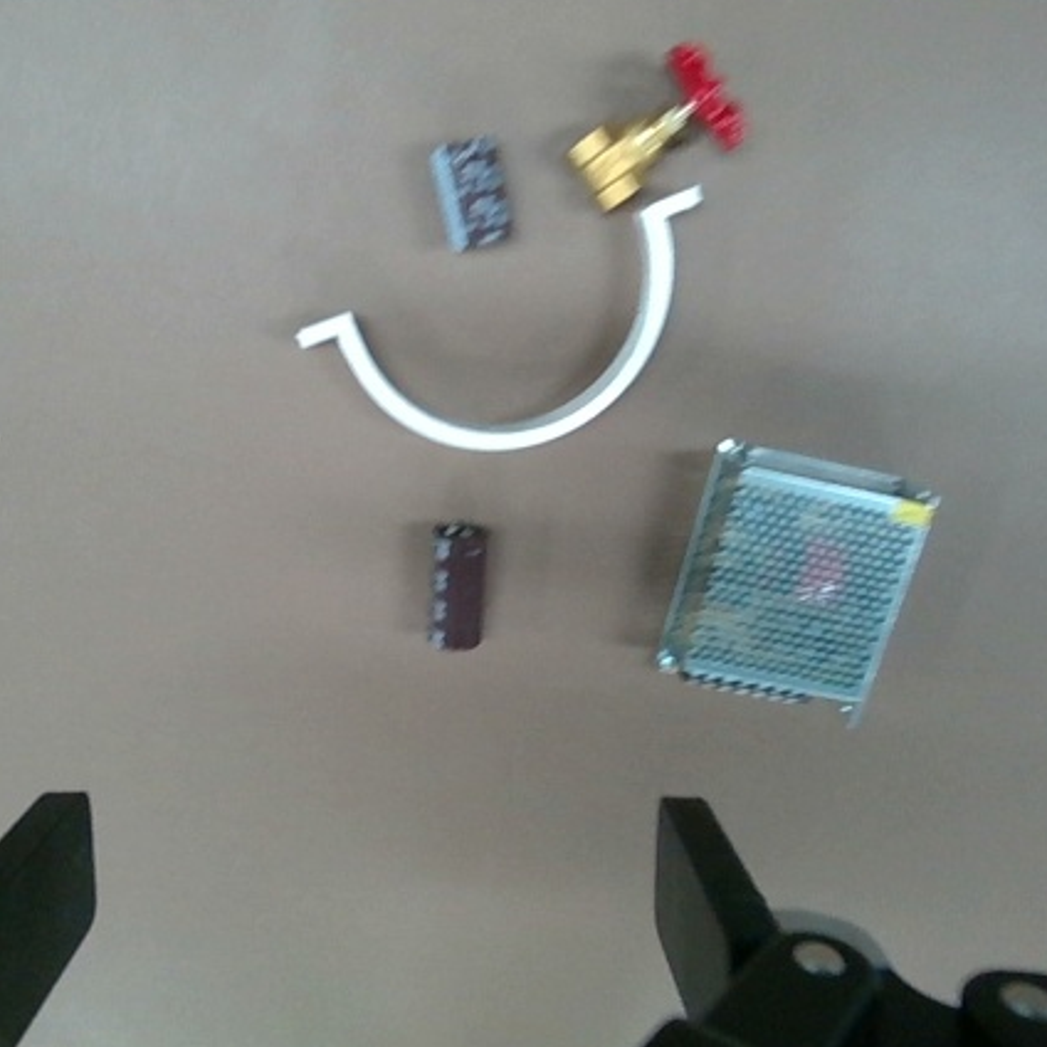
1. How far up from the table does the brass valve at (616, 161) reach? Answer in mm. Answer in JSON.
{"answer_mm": 42}
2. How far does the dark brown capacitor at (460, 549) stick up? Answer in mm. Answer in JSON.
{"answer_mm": 24}
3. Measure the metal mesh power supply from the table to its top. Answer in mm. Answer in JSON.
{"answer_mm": 41}
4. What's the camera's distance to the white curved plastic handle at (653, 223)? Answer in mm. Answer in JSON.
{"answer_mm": 446}
